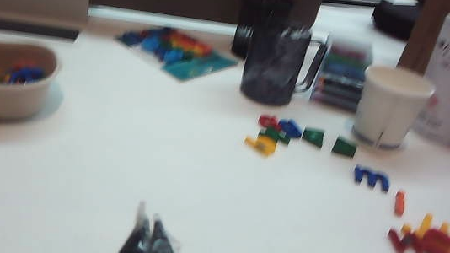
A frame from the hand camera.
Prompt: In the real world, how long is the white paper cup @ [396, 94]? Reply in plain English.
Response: The true length of the white paper cup @ [396, 94], not its pixel size, is 9.5 cm.

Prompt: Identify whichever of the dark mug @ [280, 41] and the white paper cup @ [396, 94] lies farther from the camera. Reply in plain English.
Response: As for the dark mug @ [280, 41] and the white paper cup @ [396, 94], the farther away is the dark mug.

